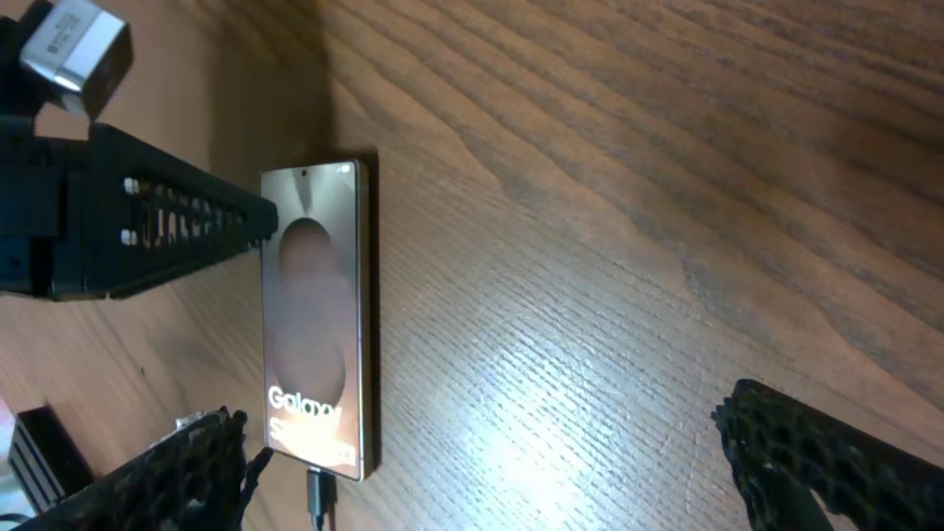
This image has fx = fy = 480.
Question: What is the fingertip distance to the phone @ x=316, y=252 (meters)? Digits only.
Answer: 0.172

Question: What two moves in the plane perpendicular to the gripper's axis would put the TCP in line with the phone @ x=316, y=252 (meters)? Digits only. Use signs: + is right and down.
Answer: (-0.078, 0.025)

